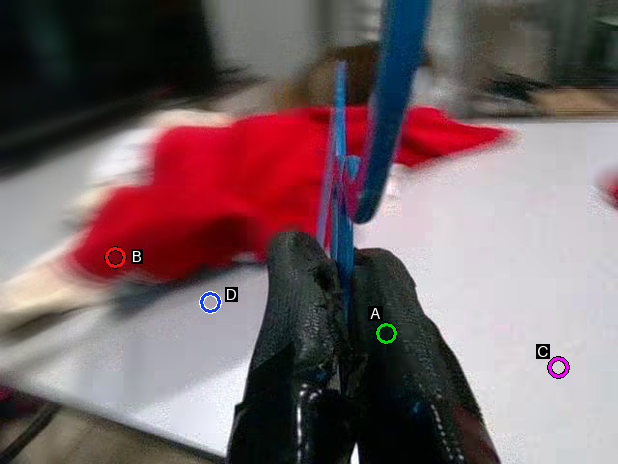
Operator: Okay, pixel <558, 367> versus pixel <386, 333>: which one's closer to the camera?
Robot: pixel <386, 333>
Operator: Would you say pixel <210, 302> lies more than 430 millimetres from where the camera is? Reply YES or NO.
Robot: NO
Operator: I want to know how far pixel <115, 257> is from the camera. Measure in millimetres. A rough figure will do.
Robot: 312
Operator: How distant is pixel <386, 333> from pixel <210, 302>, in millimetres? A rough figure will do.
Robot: 291
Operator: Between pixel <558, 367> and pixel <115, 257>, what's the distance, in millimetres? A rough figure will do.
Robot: 325
